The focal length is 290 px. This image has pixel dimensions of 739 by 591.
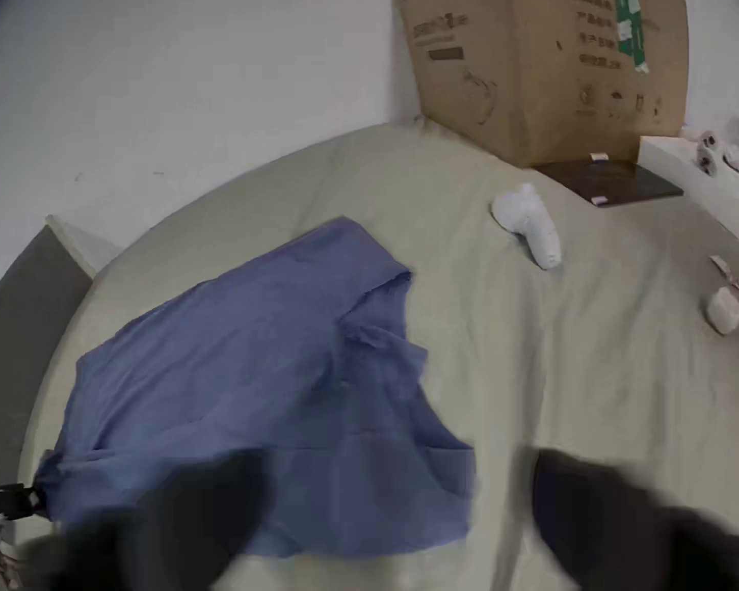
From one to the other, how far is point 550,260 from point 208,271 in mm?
495

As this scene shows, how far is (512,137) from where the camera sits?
43.0 centimetres

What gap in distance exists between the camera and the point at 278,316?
310mm

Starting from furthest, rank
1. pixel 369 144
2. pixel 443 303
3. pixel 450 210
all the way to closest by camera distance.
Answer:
pixel 369 144 > pixel 450 210 > pixel 443 303

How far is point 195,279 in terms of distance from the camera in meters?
0.442

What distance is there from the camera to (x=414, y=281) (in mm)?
295

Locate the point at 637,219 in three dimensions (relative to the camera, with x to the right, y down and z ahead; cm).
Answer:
(36.6, -11.9, 27.7)

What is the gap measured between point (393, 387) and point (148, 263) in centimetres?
74.6

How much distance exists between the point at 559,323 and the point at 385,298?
0.166 metres

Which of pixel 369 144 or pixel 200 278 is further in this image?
pixel 369 144

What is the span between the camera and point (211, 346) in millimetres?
311

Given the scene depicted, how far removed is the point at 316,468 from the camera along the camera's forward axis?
18.2cm

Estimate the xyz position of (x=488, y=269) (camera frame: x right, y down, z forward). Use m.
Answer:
(0.121, -0.028, 0.279)

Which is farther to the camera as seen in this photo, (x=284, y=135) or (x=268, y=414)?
(x=284, y=135)

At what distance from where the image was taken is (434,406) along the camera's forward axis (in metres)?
0.199

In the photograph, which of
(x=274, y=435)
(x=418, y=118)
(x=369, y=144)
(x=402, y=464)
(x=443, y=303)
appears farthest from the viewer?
(x=418, y=118)

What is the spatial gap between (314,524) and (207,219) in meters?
0.720

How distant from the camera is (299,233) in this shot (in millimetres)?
432

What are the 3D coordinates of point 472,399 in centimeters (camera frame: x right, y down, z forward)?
(7.5, 7.6, 19.4)

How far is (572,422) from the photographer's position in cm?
15.6

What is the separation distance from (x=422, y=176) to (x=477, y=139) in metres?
0.213

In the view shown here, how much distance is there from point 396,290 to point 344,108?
2.708ft

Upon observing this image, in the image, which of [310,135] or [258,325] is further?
[310,135]
